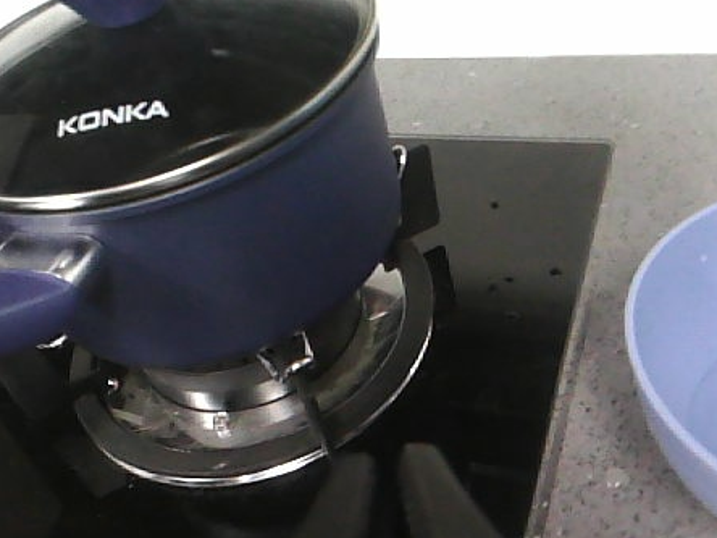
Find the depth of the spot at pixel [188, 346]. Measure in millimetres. 275mm.
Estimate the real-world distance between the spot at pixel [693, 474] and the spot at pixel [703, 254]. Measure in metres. 0.094m.
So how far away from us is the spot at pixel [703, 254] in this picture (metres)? 0.291m.
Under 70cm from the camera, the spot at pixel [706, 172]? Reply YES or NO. YES.
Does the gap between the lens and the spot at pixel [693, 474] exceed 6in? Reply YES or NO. YES.
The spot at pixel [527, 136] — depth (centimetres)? 47.0cm.
